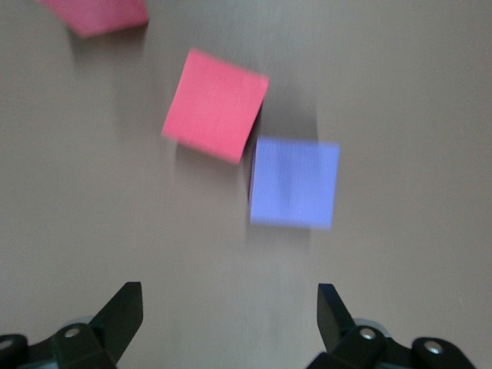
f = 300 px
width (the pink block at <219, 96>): 0.058m
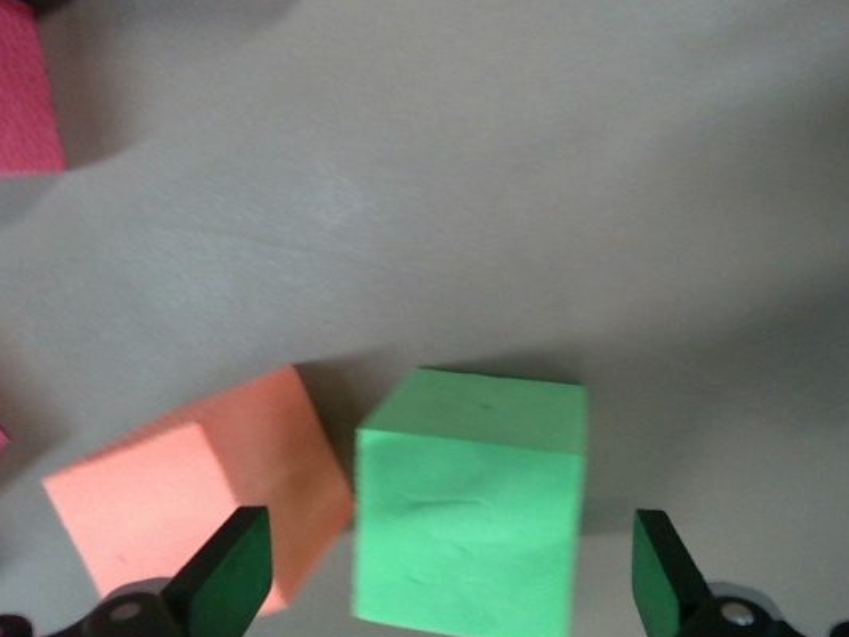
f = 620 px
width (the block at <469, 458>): 0.061m
